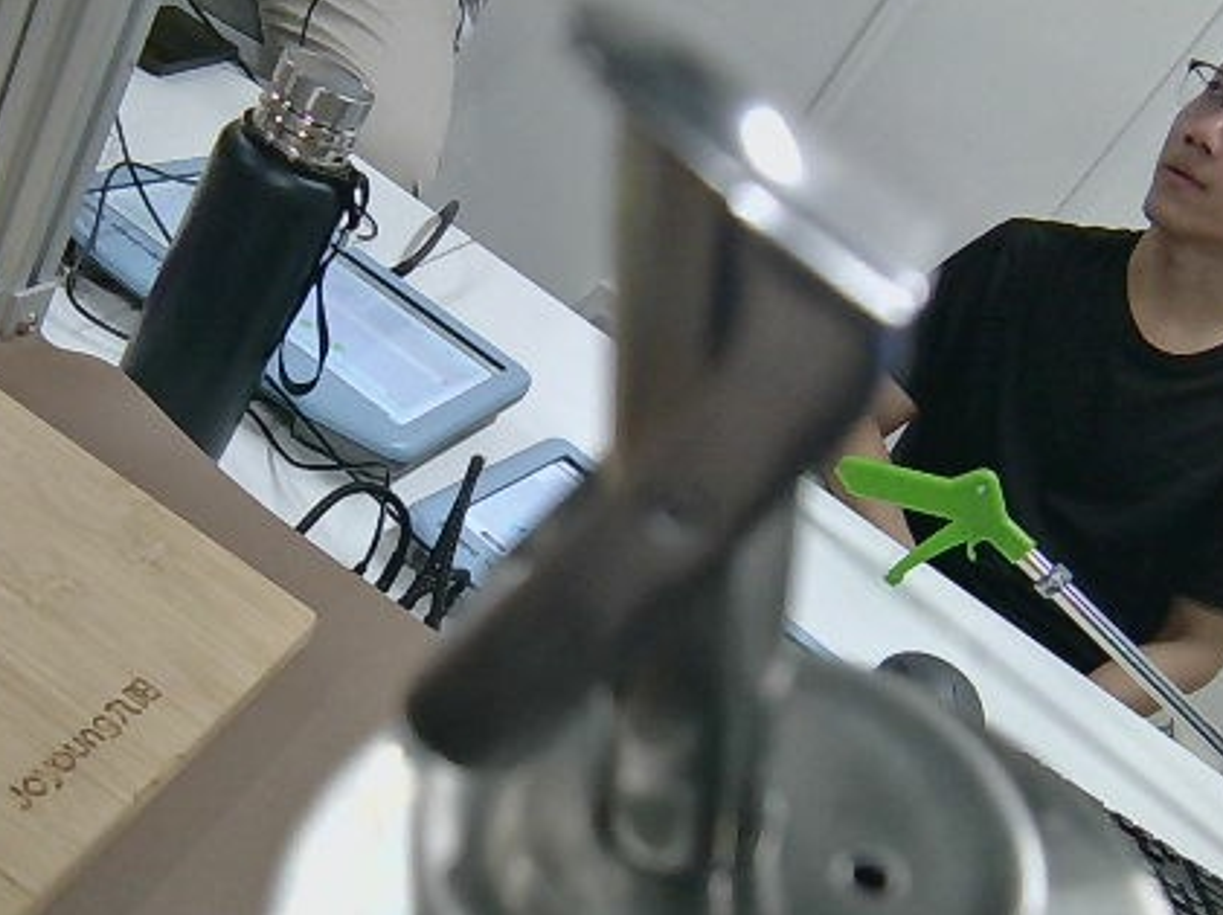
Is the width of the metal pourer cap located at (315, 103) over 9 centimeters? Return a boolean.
False

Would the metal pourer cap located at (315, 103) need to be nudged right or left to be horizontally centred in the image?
Right.

